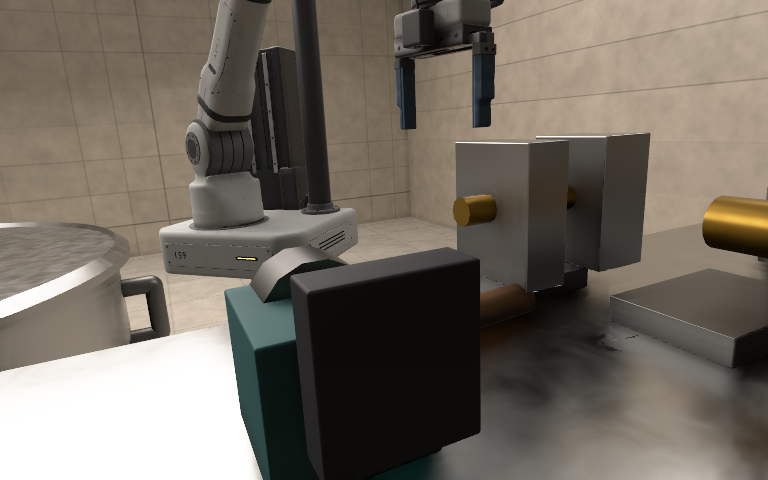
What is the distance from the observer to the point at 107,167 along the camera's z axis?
422.1 centimetres

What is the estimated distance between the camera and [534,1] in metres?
3.47

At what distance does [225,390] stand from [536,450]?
0.27 m

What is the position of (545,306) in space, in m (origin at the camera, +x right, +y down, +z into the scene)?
(0.198, 0.082, 0.586)

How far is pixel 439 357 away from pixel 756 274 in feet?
2.11

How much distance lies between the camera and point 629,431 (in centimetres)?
34.9

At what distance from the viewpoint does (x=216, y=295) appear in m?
3.27

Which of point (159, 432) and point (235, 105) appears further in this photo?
point (235, 105)

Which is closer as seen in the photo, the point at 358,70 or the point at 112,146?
the point at 112,146

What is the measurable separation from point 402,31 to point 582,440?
43.4 centimetres

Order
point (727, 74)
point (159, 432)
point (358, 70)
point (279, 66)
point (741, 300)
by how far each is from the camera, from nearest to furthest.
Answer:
point (159, 432) < point (741, 300) < point (279, 66) < point (727, 74) < point (358, 70)

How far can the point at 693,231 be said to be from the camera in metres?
0.91

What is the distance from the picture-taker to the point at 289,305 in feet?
1.07

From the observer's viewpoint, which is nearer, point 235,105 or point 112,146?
point 235,105

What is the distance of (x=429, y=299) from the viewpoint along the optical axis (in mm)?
228

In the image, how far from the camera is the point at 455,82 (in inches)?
176.53

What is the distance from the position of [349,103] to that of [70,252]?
146.77 inches

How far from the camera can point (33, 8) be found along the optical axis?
12.449 ft

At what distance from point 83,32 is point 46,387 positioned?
4528mm

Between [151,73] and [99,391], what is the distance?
449.4cm

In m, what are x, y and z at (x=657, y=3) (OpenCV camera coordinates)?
(1.531, -1.324, 2.673)

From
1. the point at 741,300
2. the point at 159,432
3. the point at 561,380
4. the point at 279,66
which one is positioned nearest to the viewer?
the point at 159,432

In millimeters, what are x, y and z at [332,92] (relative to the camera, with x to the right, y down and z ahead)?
(-536, -1536, 4974)
